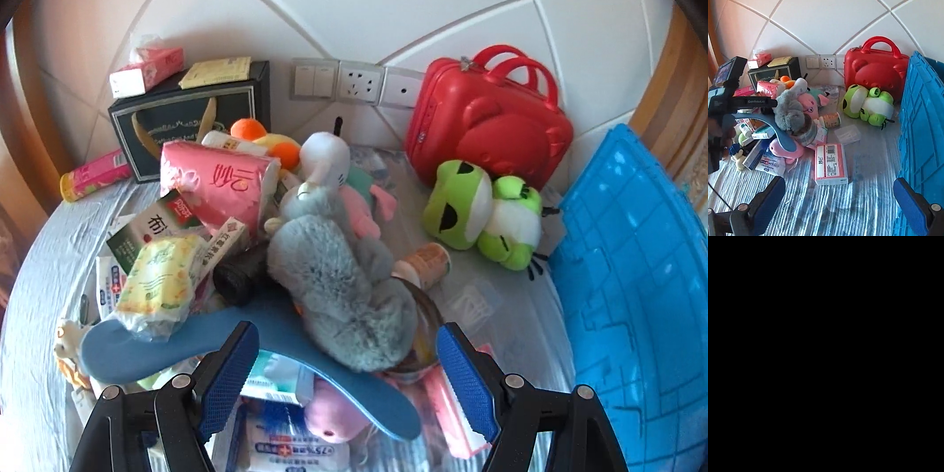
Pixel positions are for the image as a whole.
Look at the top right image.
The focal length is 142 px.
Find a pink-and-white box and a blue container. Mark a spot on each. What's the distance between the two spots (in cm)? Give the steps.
Pink-and-white box: at (830, 163), depth ~ 39.0 cm
Blue container: at (937, 144), depth ~ 15.8 cm
Gap in the image plane ~ 16.8 cm
Depth gap = 39.0 - 15.8 = 23.2 cm
Straight-line distance = sqrt(gap in the image plane**2 + depth gap**2) = sqrt(16.8**2 + 23.2**2) = 28.6 cm
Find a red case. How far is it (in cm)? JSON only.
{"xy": [875, 68], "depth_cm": 49.3}
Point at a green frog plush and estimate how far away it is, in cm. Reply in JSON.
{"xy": [866, 107], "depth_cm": 51.4}
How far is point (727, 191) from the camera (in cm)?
37.5
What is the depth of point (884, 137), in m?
0.507
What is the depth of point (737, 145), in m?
0.425
